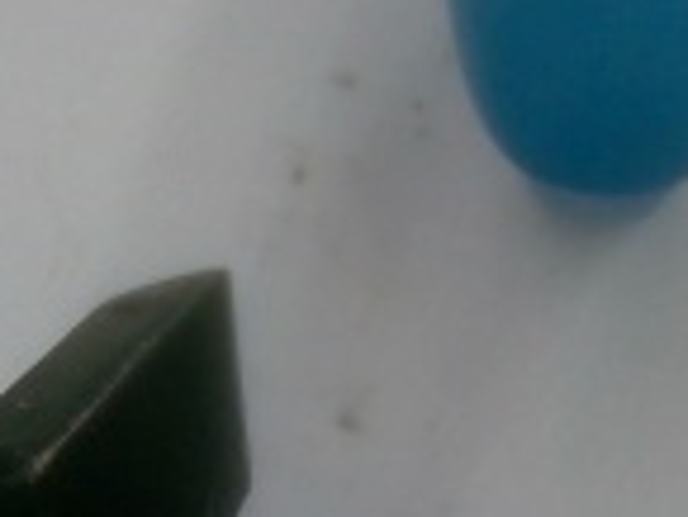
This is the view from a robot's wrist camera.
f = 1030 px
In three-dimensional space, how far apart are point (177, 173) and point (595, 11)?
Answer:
As the crow flies, point (177, 173) to point (595, 11) is 0.212 m.
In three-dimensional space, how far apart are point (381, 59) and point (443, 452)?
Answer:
As the crow flies, point (381, 59) to point (443, 452) is 0.120 m.
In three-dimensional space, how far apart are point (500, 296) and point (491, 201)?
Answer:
As the crow flies, point (500, 296) to point (491, 201) is 0.029 m.
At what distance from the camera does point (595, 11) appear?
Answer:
From where the picture was taken, point (595, 11) is about 0.134 m away.
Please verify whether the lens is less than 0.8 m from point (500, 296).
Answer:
yes
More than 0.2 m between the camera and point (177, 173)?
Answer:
yes
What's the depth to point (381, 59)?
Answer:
Relative to the camera, point (381, 59) sits at a depth of 0.313 m.
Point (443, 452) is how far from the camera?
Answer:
Point (443, 452) is at a depth of 0.311 m.
